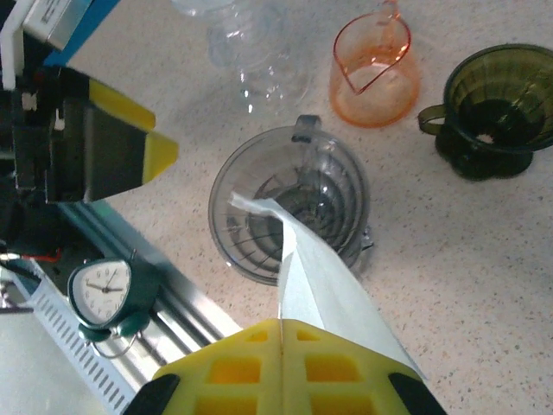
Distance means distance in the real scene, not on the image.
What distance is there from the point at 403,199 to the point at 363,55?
186 mm

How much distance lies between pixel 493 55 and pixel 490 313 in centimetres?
23.6

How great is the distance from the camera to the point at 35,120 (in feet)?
0.705

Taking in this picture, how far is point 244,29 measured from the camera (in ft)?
1.051

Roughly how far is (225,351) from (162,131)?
466 mm

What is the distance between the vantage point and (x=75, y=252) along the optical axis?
0.456 m

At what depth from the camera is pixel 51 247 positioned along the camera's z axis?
44.8 centimetres

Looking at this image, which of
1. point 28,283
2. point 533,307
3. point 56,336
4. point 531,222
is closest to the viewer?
point 533,307

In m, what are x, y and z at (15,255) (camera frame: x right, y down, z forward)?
(-0.328, 0.056, 0.419)

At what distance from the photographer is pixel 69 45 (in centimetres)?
61.2

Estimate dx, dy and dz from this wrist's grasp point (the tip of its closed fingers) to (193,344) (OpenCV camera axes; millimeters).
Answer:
(-98, 118, 291)

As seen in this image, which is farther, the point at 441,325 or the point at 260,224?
the point at 441,325

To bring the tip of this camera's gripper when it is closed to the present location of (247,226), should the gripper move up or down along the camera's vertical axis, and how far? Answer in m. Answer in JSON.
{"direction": "up", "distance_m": 0.023}

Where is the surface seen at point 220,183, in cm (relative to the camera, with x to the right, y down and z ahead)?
(-3.9, -1.9, 23.4)

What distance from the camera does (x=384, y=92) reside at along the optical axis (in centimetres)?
40.8

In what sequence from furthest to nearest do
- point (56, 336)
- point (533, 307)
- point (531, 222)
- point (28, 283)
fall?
point (28, 283)
point (56, 336)
point (531, 222)
point (533, 307)

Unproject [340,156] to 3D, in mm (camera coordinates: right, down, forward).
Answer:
(41, -35, 219)

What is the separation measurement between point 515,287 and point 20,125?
0.410 m

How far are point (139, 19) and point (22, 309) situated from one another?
49.2 centimetres

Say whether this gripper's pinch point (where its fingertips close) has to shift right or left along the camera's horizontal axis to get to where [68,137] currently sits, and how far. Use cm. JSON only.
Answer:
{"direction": "left", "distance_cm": 12.3}

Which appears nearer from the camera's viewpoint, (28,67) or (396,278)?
(28,67)

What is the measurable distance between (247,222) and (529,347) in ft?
0.905

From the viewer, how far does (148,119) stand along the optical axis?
1.052 ft

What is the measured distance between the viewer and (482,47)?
39.0 cm

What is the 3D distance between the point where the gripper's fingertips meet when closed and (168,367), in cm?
3.5

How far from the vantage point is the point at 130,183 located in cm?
22.0

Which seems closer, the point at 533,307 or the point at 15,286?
the point at 533,307
